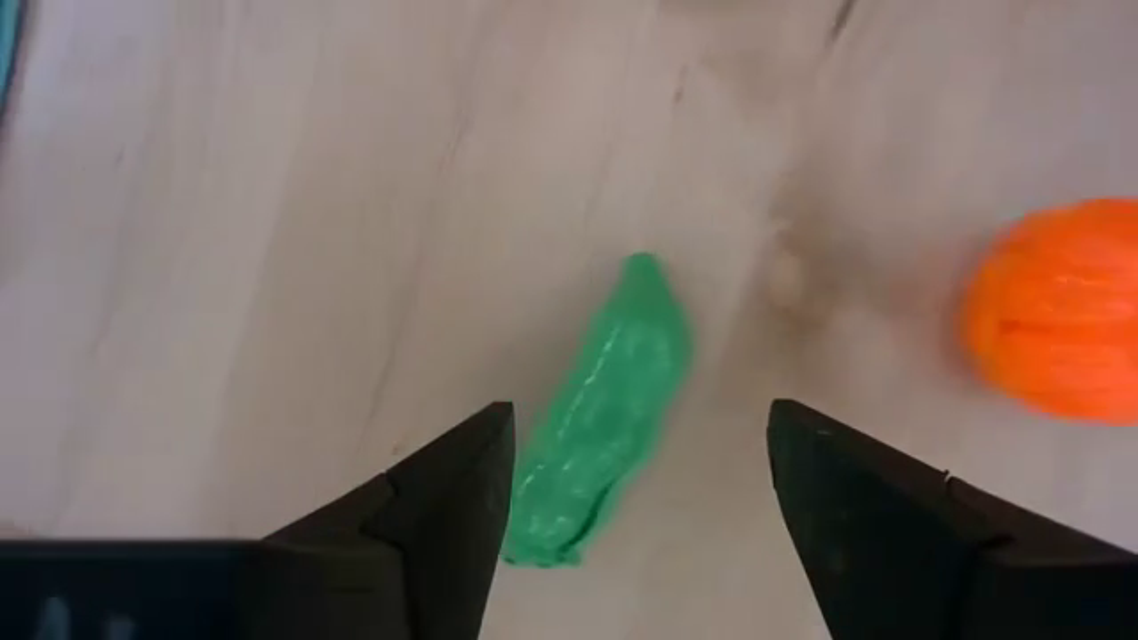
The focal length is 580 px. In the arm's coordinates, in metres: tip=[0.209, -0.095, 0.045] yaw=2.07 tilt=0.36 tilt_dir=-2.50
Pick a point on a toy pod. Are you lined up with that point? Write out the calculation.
Toy pod: pixel (601, 413)
Spot straight below the gripper: (623, 403)
Gap right in the image ≈ -0.005 m
Gap up in the image ≈ -0.002 m
Image right, in the arm's axes = (cos(yaw), sin(yaw)) = (cos(2.07), sin(2.07)) = (-0.479, 0.878)
Image up, in the arm's axes = (-sin(yaw), cos(yaw)) = (-0.878, -0.479)
Move = gap right * image right + gap up * image up = -0.005 * (-0.479, 0.878) + (-0.002) * (-0.878, -0.479) = (0.004, -0.003) m
Goal = tip + move = (0.209, -0.095) + (0.004, -0.003) = (0.213, -0.098) m
Length of the move = sqrt(0.004^2 + (-0.003)^2) = 0.005 m
Lined up (within 0.02 m)? 0.005 < 0.02, so yes
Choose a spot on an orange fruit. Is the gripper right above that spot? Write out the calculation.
Orange fruit: pixel (1062, 310)
Spot straight below the gripper: (623, 403)
Gap right in the image ≈ 0.099 m
Gap up in the image ≈ 0.022 m
Image right, in the arm's axes = (cos(yaw), sin(yaw)) = (cos(2.07), sin(2.07)) = (-0.479, 0.878)
Image up, in the arm's axes = (-sin(yaw), cos(yaw)) = (-0.878, -0.479)
Move = gap right * image right + gap up * image up = 0.099 * (-0.479, 0.878) + 0.022 * (-0.878, -0.479) = (-0.067, 0.076) m
Goal = tip + move = (0.209, -0.095) + (-0.067, 0.076) = (0.142, -0.019) m
Length of the move = sqrt((-0.067)^2 + 0.076^2) = 0.101 m
Lined up (within 0.02 m)? 0.101 >= 0.02, so no
